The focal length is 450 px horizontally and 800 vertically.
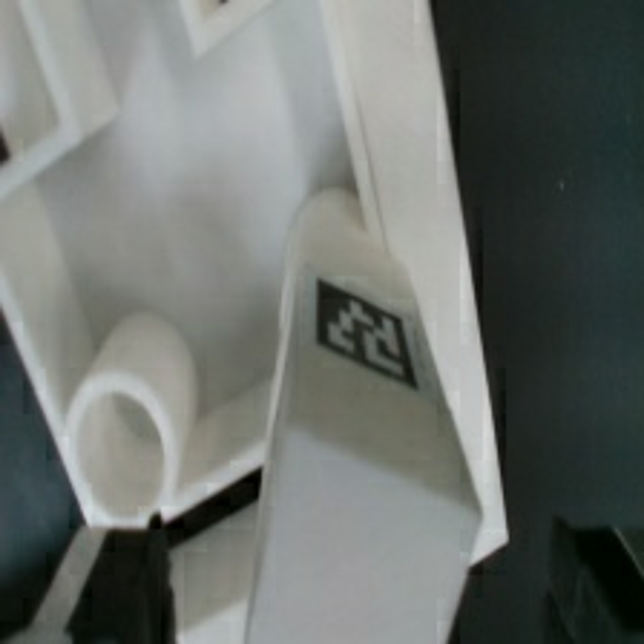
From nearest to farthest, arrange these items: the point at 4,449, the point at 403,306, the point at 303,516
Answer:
the point at 303,516 < the point at 403,306 < the point at 4,449

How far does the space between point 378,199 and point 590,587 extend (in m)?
0.07

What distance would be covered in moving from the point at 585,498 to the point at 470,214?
0.277 feet

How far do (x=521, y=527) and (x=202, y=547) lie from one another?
12.5cm

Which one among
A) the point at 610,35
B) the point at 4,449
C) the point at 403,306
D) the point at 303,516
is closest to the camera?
the point at 303,516

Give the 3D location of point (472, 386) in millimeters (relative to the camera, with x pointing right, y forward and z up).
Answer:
(43, 134, -12)

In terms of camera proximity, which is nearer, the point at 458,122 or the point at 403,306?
the point at 403,306

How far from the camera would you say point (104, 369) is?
13.3cm

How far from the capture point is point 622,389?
16.9cm

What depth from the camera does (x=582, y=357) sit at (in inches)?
6.51

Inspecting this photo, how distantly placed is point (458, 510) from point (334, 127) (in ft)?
0.30

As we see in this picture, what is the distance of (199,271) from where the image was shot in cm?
15.2

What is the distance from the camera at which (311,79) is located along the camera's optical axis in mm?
139

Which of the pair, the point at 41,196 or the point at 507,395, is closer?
the point at 41,196

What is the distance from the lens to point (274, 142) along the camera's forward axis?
0.14 metres

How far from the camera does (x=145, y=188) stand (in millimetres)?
145

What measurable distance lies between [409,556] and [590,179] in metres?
0.12

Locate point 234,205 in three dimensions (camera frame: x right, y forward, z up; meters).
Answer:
(-0.030, 0.147, 0.020)

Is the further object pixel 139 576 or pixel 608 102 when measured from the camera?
pixel 608 102

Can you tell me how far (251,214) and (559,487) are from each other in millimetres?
131

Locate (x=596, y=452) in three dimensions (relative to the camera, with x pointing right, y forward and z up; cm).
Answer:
(10.3, 17.5, -2.9)

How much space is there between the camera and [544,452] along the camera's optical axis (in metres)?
0.17

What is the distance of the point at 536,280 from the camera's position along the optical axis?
15.8 centimetres
